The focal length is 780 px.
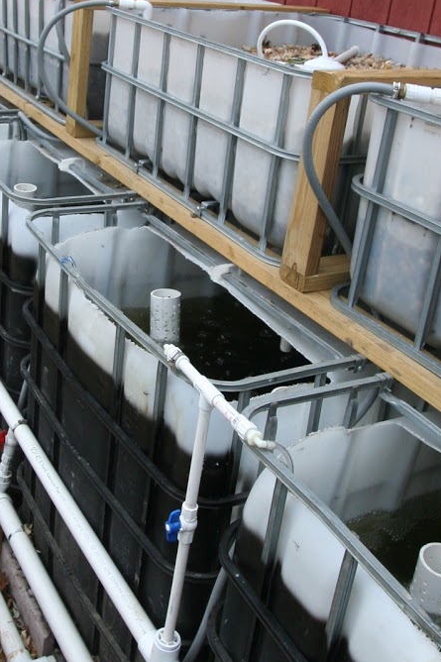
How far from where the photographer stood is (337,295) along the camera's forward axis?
2.39 m

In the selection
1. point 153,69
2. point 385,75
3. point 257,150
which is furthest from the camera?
point 153,69

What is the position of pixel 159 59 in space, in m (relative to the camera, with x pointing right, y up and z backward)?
(-0.24, 1.07, -2.98)

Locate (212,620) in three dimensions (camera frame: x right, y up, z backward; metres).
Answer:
(-0.03, -0.83, -2.37)

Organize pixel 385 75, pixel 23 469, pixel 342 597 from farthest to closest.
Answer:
pixel 23 469, pixel 385 75, pixel 342 597

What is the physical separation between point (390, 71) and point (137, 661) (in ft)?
7.16

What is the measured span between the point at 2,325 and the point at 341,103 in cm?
223

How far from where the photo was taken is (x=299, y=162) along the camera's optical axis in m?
2.34

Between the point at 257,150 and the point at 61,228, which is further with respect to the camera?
the point at 61,228

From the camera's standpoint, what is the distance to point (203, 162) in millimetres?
2856

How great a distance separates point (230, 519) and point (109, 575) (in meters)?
0.60

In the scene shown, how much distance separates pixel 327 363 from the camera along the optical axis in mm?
2325

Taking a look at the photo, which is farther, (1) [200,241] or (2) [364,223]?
(1) [200,241]

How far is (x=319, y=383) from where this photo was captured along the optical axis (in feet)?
8.05

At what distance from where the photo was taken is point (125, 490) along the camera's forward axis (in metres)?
2.76

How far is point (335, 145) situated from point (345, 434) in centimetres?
80

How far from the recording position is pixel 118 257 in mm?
3325

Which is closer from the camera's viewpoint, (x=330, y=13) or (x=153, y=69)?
(x=153, y=69)

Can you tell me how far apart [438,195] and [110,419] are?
1.36 m

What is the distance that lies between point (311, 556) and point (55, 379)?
160 centimetres

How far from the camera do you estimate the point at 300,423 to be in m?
2.31

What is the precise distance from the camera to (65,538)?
11.0 feet

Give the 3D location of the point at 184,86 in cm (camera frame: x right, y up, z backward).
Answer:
(-14, 93, -287)
